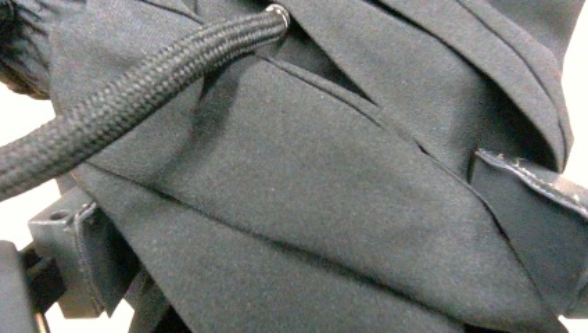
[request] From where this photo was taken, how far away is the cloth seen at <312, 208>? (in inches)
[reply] 2.4 inches.
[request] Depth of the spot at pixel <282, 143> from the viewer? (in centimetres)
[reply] 6.3 centimetres.
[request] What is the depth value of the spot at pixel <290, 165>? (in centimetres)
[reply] 6.2 centimetres.
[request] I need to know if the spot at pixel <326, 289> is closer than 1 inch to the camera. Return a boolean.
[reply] False
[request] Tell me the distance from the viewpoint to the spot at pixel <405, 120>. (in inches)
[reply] 2.7 inches.
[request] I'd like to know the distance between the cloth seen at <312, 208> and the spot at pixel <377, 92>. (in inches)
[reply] 1.2 inches.
